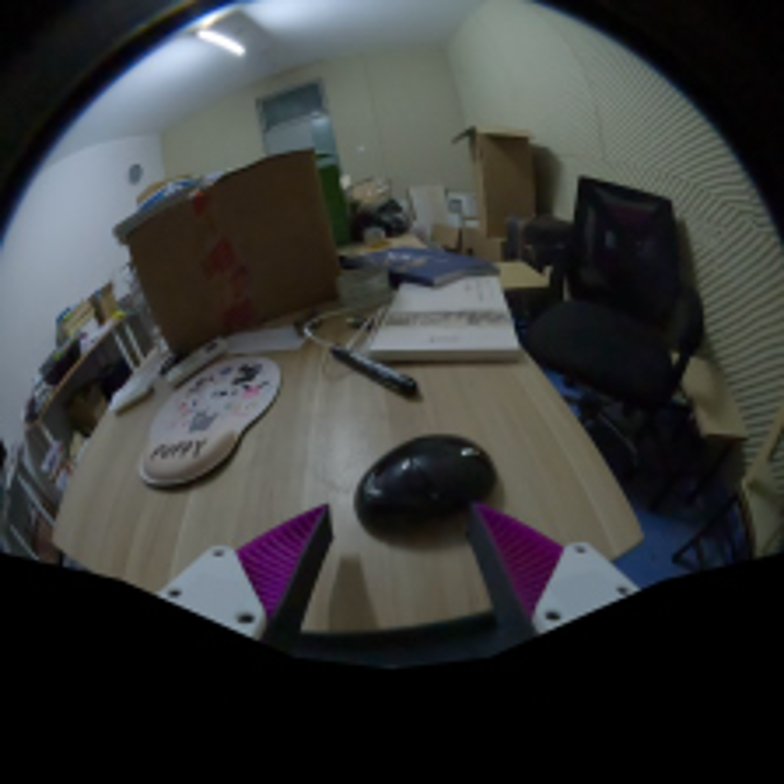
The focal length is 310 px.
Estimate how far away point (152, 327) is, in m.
0.583
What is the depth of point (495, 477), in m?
0.205
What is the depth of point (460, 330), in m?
0.368
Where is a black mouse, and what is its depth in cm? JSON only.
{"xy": [428, 477], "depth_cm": 18.8}
